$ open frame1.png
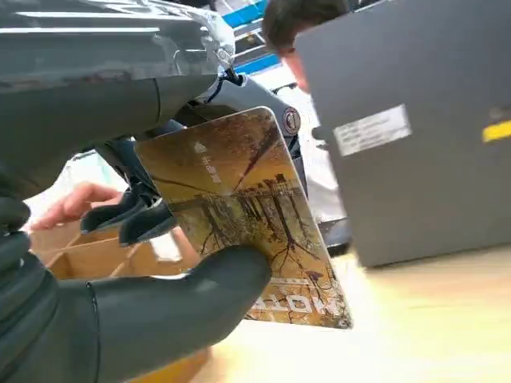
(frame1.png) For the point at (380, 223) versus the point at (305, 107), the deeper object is the point at (305, 107).
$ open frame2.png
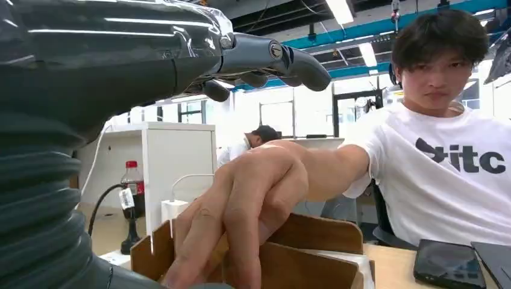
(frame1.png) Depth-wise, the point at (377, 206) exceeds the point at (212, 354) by 52 mm.
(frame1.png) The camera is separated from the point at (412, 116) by 317 mm.
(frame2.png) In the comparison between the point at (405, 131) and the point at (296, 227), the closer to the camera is the point at (296, 227).
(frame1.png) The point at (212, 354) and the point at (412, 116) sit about 282 mm from each other.
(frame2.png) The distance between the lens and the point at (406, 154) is 662 mm.
